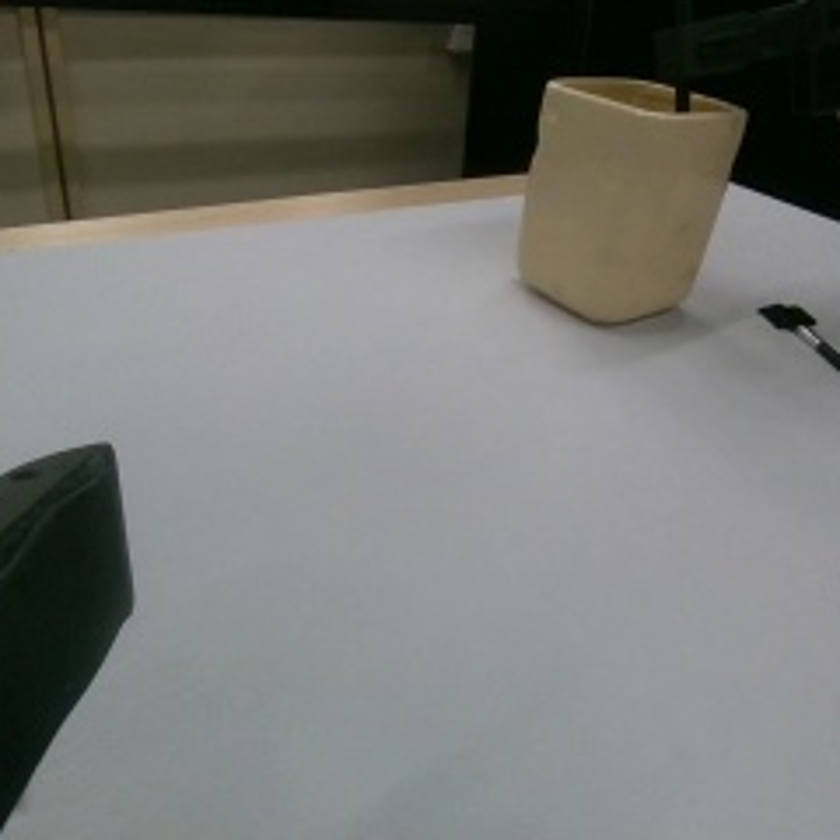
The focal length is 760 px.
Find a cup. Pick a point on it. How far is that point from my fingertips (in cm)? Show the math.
Where the fingertips would meet: pixel (478, 470), depth ≈ 11.4 cm
Cup: pixel (631, 162), depth ≈ 35.6 cm
Ahead = object depth − fingertip depth = 35.6 − 11.4 = 24.2 cm
Right of the fingertips ≈ 9.3 cm
Down from the fingertips ≈ -12.9 cm
Straight-line distance = √(ahead² + right² + down²) = √(24.2² + 9.3² + (-12.9)²) = 29.0 cm
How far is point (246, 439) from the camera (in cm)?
28.9
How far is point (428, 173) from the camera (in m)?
1.92
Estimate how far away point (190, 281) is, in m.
0.40
